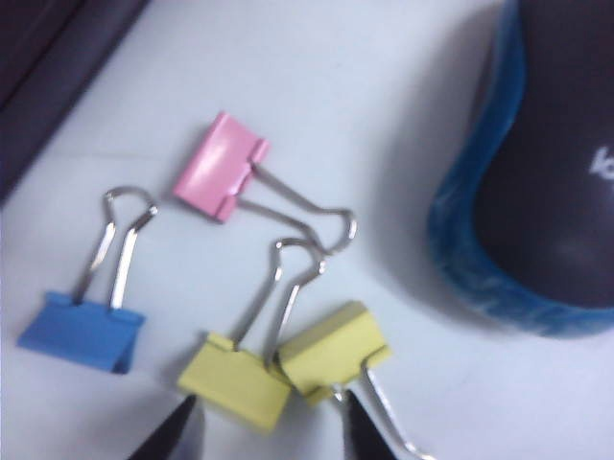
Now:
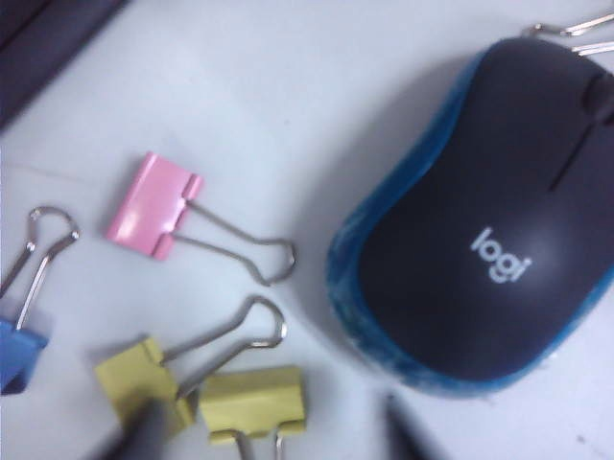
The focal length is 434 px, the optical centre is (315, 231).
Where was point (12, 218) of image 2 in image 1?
[87, 205]
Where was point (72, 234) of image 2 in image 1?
[150, 209]
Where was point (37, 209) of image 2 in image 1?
[110, 192]
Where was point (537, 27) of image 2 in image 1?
out of view
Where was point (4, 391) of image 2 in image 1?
[111, 372]
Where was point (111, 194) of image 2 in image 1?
[179, 164]
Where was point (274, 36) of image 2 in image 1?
out of view
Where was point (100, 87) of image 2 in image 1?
[149, 67]
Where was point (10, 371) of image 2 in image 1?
[115, 349]
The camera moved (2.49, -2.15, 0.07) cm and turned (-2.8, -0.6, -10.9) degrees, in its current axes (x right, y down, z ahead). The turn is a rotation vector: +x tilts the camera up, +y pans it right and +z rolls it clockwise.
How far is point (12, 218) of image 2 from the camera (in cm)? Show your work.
Match in image 1: (87, 205)
Lens distortion: small
Without the rotation = (87, 205) rotated by (2.8, 0.6, 10.9) degrees = (102, 142)
Parallax in x = 102 - 12 = 90 px
Pixels from centre = 102 - 315 = -213 px
Depth = (focal length × move right - pixels from centre × move ahead) / parallax = (434 × 2.49 - (-213) × 0.07) / 90 = (1080.66 - (-14.91)) / 90 = 1095.57 / 90 = 12.2 cm
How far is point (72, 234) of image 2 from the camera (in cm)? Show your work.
Match in image 1: (150, 209)
Lens distortion: small
Without the rotation = (150, 209) rotated by (2.8, 0.6, 10.9) degrees = (163, 157)
Parallax in x = 163 - 72 = 91 px
Pixels from centre = 163 - 315 = -152 px
Depth = (focal length × move right - pixels from centre × move ahead) / parallax = (434 × 2.49 - (-152) × 0.07) / 91 = (1080.66 - (-10.64)) / 91 = 1091.3 / 91 = 12.0 cm
